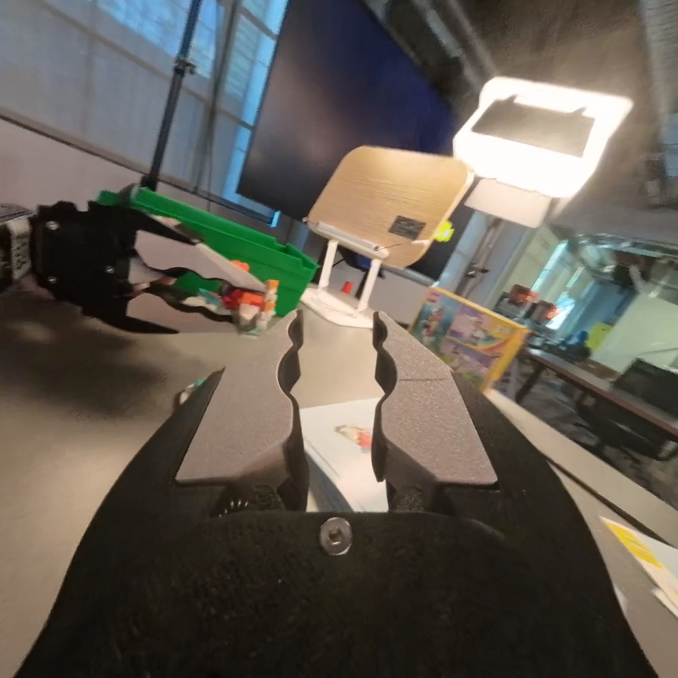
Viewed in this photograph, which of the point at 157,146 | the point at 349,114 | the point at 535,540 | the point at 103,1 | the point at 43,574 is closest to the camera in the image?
the point at 535,540

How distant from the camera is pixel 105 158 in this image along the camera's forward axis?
2067mm

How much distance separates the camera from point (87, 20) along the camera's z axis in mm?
1789

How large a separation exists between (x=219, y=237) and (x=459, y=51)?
11.017ft

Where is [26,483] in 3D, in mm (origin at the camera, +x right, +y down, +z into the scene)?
(-145, 67, 132)

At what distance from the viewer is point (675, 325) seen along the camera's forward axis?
14.337 feet

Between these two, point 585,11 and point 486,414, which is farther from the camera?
point 585,11

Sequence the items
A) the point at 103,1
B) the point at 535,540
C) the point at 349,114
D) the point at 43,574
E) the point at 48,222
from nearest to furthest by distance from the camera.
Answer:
1. the point at 535,540
2. the point at 43,574
3. the point at 48,222
4. the point at 349,114
5. the point at 103,1

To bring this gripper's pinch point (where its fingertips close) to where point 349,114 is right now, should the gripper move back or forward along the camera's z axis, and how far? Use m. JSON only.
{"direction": "forward", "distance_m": 1.276}

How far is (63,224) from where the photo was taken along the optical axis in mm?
201

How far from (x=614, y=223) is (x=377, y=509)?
5.546m

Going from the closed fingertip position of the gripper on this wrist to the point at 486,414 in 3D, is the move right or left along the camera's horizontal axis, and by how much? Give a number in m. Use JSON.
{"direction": "right", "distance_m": 0.041}

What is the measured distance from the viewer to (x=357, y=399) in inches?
12.98

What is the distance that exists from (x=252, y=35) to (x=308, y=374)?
3108mm

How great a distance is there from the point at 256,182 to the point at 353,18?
2.636 ft

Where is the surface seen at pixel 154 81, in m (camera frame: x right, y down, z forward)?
(-1.332, -1.865, 2.057)

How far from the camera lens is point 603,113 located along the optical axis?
0.422 metres

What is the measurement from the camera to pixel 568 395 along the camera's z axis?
14.956 feet

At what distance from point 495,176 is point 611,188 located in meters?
5.035

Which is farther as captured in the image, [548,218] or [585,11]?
[585,11]

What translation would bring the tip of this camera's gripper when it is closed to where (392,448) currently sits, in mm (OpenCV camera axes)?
(13, 40, -83)

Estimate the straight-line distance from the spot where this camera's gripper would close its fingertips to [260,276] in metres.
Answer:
0.315

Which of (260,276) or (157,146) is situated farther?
(157,146)

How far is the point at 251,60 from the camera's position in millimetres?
2282

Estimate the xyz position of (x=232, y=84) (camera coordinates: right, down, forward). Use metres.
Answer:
(-0.859, -2.048, 2.287)

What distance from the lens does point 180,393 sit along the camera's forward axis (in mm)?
225

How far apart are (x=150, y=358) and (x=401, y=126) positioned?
6.102 feet
